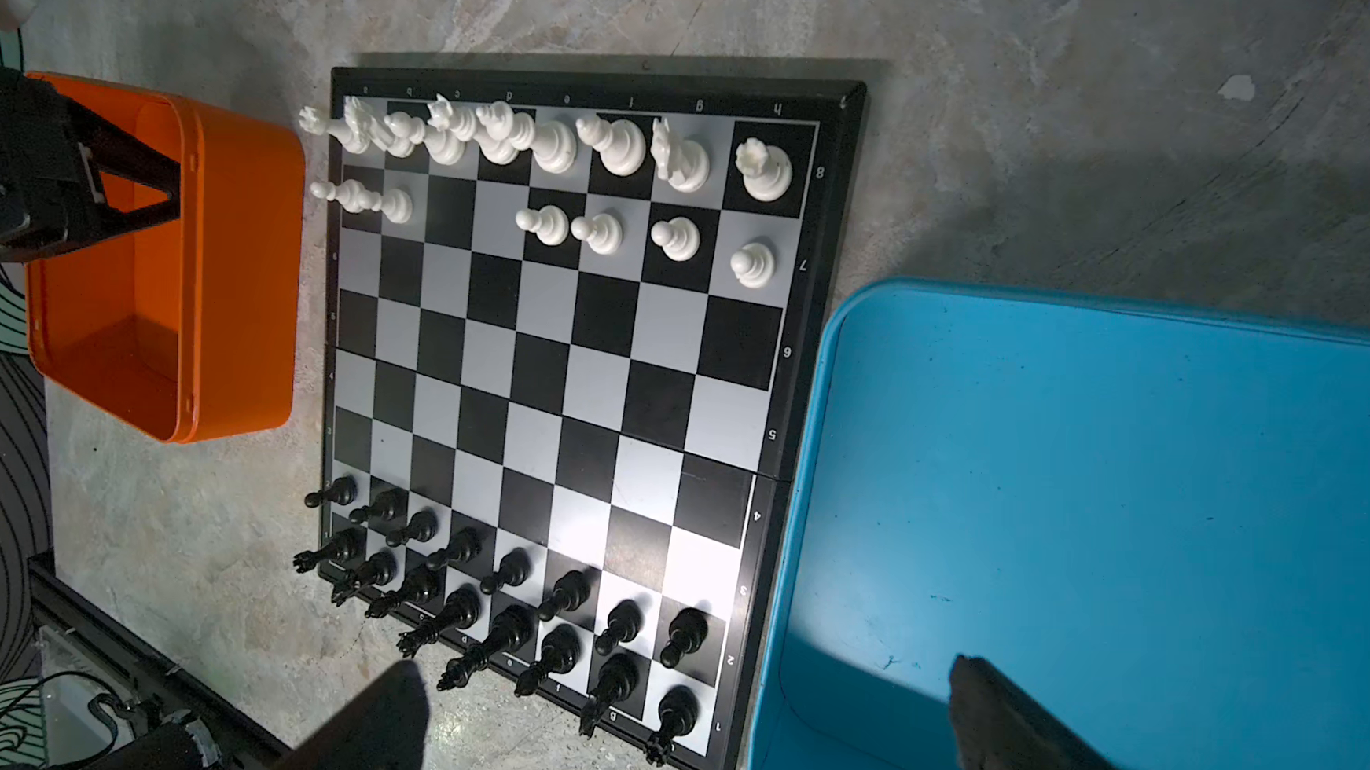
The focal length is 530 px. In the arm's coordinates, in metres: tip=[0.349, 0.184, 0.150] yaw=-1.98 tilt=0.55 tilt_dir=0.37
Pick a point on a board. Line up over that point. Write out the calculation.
Board: pixel (563, 379)
Where the gripper would land: (781, 530)
Error right in the picture ~ -0.112 m
Error up in the picture ~ 0.040 m
Picture right, in the arm's axes = (cos(yaw), sin(yaw)) = (cos(-1.98), sin(-1.98)) = (-0.398, -0.917)
Picture up, in the arm's axes = (-sin(yaw), cos(yaw)) = (0.917, -0.398)
Move = error right * picture right + error up * picture up = -0.112 * (-0.398, -0.917) + 0.040 * (0.917, -0.398) = (0.081, 0.087) m
Goal = tip + move = (0.349, 0.184) + (0.081, 0.087) = (0.430, 0.271) m
Length of the move = sqrt(0.081**2 + 0.087**2) = 0.119 m
Lined up to begin with (within 0.02 m)? 0.119 >= 0.02, so no
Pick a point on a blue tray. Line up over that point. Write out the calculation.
Blue tray: pixel (1133, 493)
Where the gripper would land: (781, 530)
Error right in the picture ~ 0.109 m
Error up in the picture ~ 0.008 m
Picture right, in the arm's axes = (cos(yaw), sin(yaw)) = (cos(-1.98), sin(-1.98)) = (-0.398, -0.917)
Picture up, in the arm's axes = (-sin(yaw), cos(yaw)) = (0.917, -0.398)
Move = error right * picture right + error up * picture up = 0.109 * (-0.398, -0.917) + 0.008 * (0.917, -0.398) = (-0.036, -0.103) m
Goal = tip + move = (0.349, 0.184) + (-0.036, -0.103) = (0.313, 0.081) m
Length of the move = sqrt((-0.036)**2 + (-0.103)**2) = 0.109 m
Lined up to begin with (within 0.02 m)? 0.109 >= 0.02, so no
